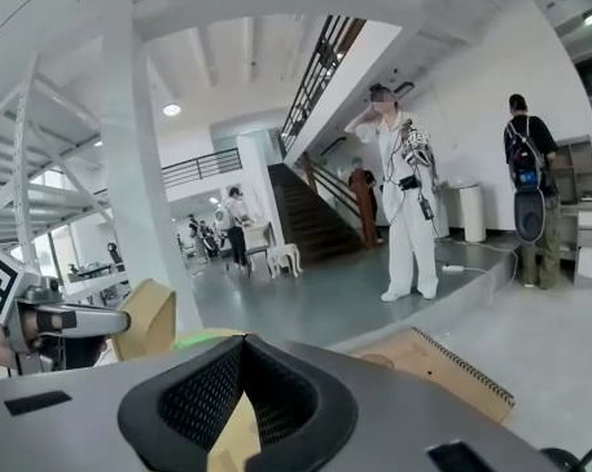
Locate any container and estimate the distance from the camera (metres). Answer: <143, 318>, 0.18 meters
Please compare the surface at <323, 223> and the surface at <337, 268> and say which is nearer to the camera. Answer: the surface at <337, 268>
